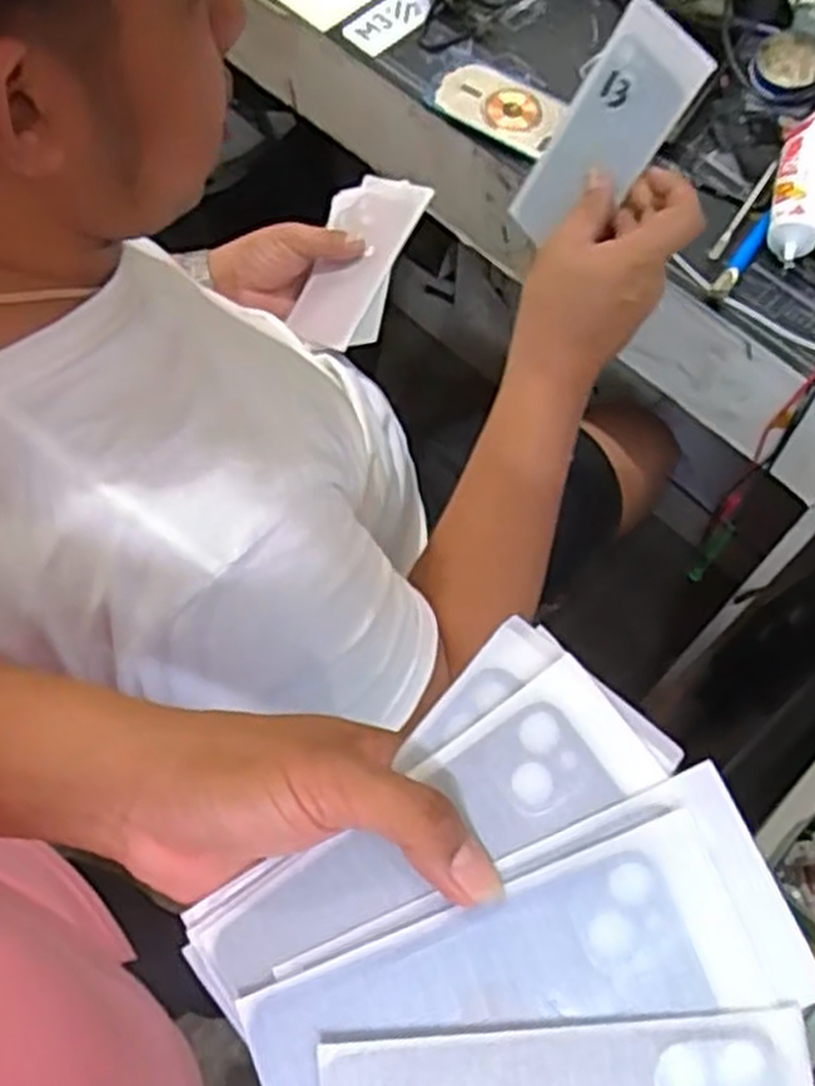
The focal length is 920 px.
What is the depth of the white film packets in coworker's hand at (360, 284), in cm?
80.8
